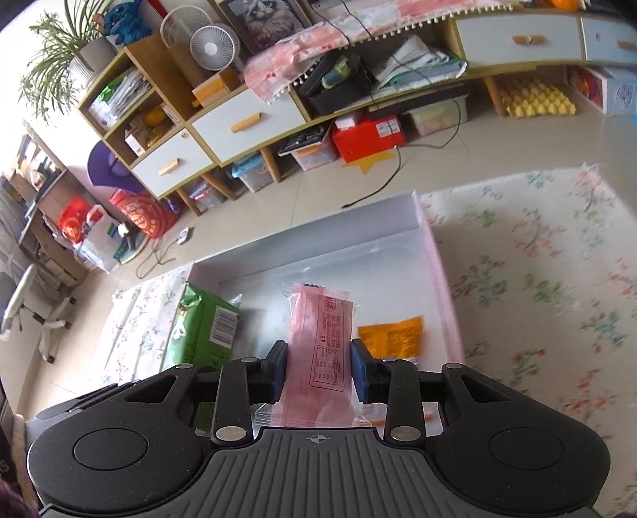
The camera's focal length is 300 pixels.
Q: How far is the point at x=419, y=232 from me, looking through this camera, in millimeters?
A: ~258 millimeters
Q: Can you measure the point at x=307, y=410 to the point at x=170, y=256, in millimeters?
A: ~1271 millimeters
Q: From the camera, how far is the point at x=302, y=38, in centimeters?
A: ~68 centimeters
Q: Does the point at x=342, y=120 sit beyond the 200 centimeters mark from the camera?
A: no
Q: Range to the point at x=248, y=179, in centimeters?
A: ~110 centimeters
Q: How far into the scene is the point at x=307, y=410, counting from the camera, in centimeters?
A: ~11 centimeters
